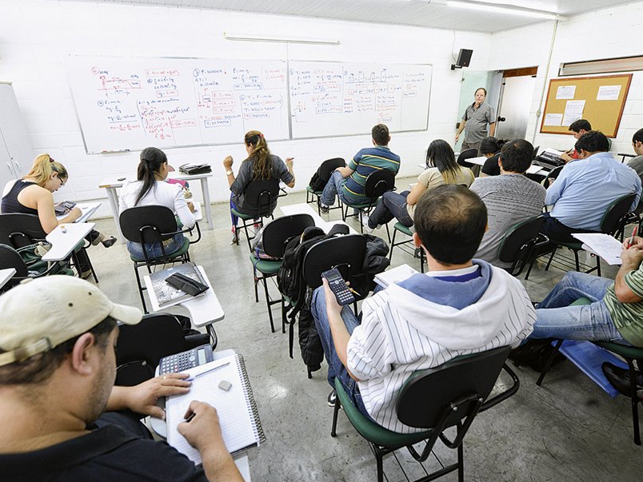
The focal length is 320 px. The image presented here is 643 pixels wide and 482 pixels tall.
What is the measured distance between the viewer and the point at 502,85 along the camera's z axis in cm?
653

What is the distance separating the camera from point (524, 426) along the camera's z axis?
5.47 feet

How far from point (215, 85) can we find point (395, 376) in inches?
187

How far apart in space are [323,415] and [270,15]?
5.09m

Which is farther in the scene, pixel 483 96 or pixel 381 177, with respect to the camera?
pixel 483 96

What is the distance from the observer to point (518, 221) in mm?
2154

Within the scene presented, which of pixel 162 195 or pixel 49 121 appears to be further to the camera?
pixel 49 121

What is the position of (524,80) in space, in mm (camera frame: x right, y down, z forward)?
(3852, -3068, 6077)

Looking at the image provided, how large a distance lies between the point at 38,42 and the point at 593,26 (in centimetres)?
763

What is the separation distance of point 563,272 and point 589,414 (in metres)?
1.65

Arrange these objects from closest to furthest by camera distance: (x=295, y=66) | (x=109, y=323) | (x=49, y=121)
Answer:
1. (x=109, y=323)
2. (x=49, y=121)
3. (x=295, y=66)

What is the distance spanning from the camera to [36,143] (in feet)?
13.1

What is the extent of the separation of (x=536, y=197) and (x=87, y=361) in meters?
2.51

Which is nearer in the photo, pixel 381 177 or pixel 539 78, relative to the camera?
pixel 381 177

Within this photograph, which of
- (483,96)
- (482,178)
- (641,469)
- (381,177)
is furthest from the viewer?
(483,96)

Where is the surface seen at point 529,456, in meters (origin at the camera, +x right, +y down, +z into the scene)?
(0.96, 1.00, 1.53)

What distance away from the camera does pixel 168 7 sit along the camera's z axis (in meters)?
4.01

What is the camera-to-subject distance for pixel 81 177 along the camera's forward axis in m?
4.32

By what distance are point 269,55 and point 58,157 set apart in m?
3.19

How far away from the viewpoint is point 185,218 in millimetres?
2522

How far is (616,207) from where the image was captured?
7.85 ft

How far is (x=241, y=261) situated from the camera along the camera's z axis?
3373mm

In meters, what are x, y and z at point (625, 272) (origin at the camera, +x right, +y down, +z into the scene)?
(1.42, 0.14, 1.53)
